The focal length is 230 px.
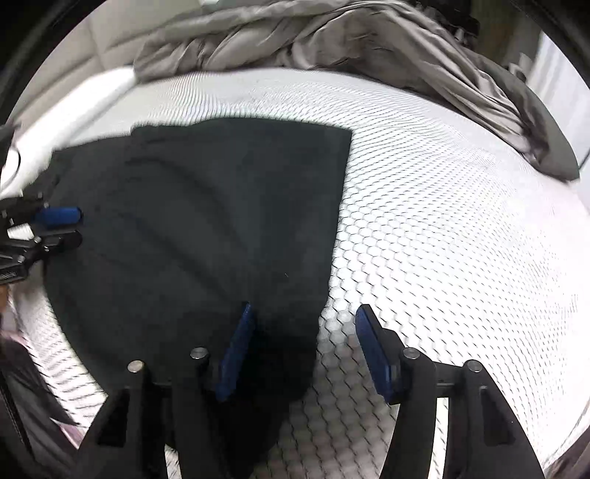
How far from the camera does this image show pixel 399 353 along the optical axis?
0.08m

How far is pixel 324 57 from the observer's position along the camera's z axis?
0.43 m

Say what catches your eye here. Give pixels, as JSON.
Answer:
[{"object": "duvet", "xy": [332, 37]}]

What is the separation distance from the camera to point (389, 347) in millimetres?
80

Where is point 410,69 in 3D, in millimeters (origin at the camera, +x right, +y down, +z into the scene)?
(279, -462, 392)

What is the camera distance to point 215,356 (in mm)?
74

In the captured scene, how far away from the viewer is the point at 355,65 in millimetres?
444

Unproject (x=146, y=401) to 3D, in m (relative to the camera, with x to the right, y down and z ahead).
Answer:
(-0.050, 0.049, 0.047)

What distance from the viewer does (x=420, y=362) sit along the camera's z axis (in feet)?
0.22

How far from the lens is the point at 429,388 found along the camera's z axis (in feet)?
0.17

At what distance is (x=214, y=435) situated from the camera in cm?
4.0

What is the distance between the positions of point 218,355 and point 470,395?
0.296 feet
